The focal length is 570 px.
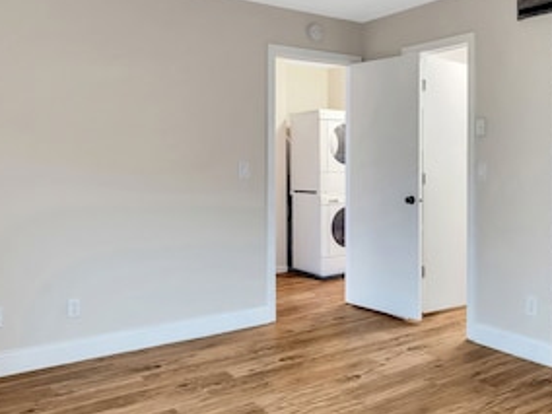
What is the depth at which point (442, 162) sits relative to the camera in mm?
4487

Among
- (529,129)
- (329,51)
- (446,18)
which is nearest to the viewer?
(529,129)

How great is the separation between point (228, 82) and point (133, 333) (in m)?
1.82

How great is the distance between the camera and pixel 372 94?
181 inches

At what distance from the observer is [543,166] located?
326 cm

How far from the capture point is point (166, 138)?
159 inches

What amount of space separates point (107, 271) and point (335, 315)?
5.81ft

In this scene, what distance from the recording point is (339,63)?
4.76m

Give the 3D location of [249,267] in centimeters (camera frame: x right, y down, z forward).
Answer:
(-16, 44, 443)

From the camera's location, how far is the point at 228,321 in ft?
14.4

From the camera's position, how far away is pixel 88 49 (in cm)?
377

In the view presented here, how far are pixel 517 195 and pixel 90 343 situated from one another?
2.85m

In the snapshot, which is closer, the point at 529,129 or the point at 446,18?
the point at 529,129

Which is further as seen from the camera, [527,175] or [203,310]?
[203,310]

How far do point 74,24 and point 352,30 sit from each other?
2.19 meters

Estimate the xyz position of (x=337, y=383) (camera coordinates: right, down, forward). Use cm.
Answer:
(36, 98, 330)

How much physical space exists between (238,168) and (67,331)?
1.49 metres

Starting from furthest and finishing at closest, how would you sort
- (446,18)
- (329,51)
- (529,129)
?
(329,51) > (446,18) > (529,129)

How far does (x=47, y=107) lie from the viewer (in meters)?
3.68

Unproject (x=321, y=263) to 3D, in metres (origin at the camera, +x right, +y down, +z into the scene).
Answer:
(0.51, 0.58, 6.07)

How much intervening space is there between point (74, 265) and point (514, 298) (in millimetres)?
2767

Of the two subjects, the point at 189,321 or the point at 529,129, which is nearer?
the point at 529,129

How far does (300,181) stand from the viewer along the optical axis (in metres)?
6.35
